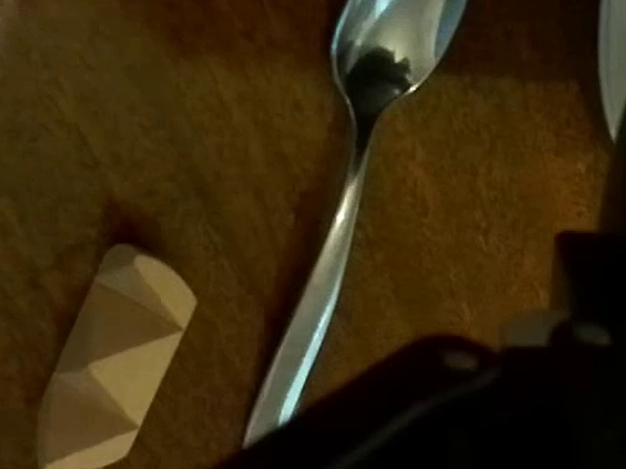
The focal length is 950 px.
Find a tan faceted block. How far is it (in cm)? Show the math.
Location: (115, 367)
Edges: (62, 348), (156, 392)
Apparent span = sqrt((156 - 62)^2 + (392 - 348)^2) = 104 px
Real span: about 3.2 cm
Depth = focal length * real span / apparent span = 950 * 3.2 / 104 = 29.2 cm
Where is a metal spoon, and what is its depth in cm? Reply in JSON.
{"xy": [385, 67], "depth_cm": 29.7}
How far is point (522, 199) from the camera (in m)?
0.358
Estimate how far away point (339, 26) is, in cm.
28.4
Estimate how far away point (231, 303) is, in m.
0.316
